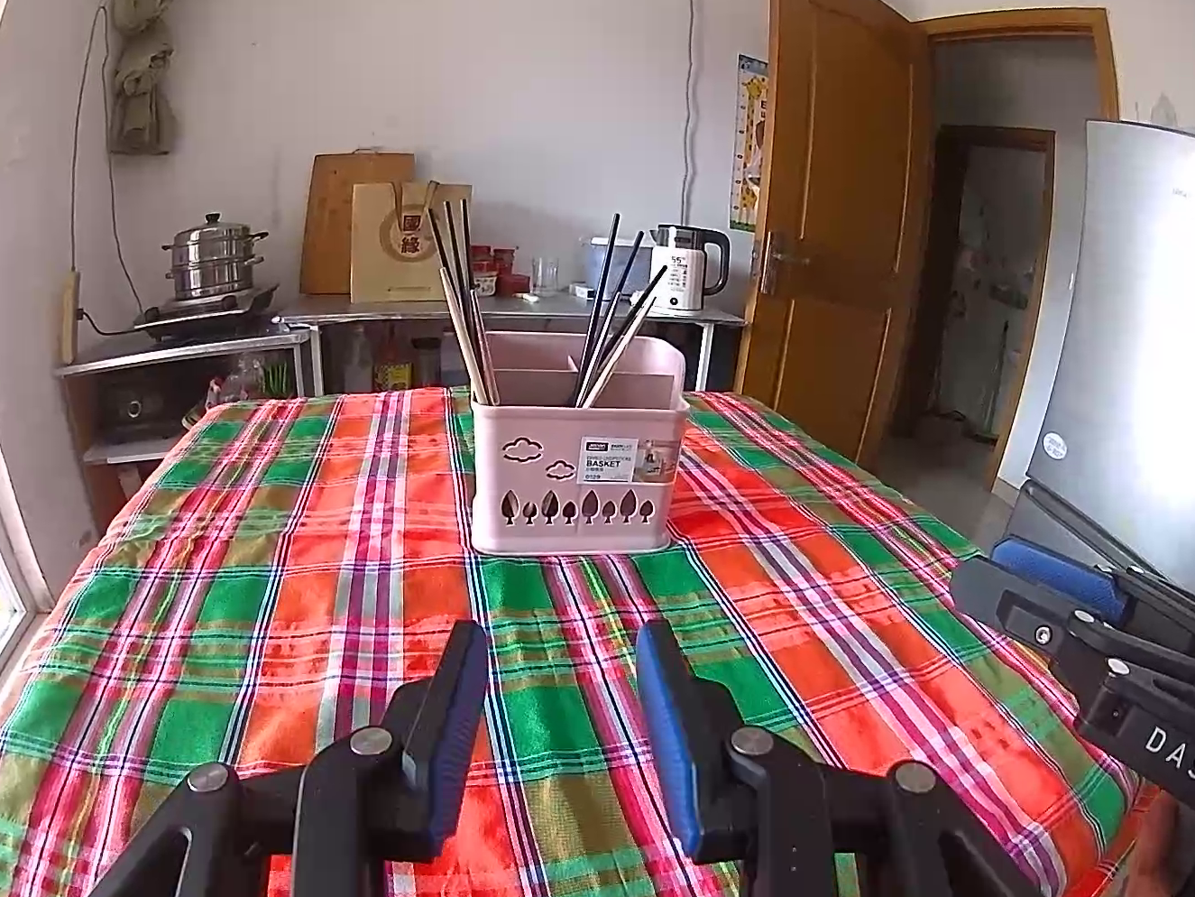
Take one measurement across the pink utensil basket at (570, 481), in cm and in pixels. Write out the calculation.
Real size ≈ 13.9 cm
Edge pixels: (474, 443), (680, 447)
Size in pixels = √((680 − 474)² + (447 − 443)²) = 206 px
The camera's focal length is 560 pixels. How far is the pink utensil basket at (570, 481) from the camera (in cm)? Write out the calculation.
Distance = focal length × real size / size in pixels = 560 × 13.9 / 206 = 37.8 cm
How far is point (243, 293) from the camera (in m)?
1.157
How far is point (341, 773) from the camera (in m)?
0.070
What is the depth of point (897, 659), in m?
0.300
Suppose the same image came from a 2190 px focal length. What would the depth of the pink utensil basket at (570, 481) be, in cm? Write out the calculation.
Distance = focal length × real size / size in pixels = 2190 × 13.9 / 206 = 147.8 cm
